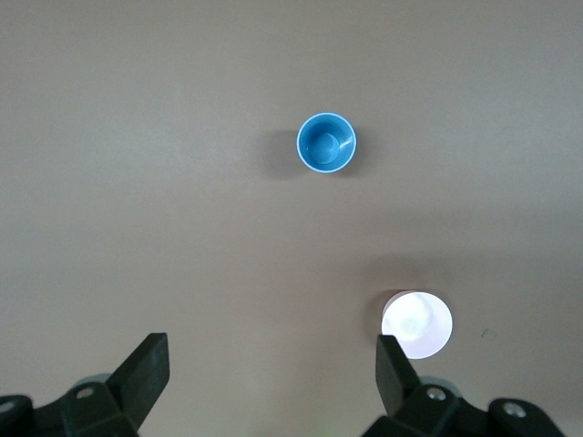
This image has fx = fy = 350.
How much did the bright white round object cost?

The photo doesn't show its price, so I can't tell.

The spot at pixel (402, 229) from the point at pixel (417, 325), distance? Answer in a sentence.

I get 17.9 centimeters.

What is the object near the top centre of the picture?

It is a blue cup, seen from above.

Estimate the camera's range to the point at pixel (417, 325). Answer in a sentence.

The camera is 63.7 centimeters from the point at pixel (417, 325).

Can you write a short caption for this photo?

Two round containers, one blue and one bright white, sit on a plain pale surface in front of a black robot gripper.

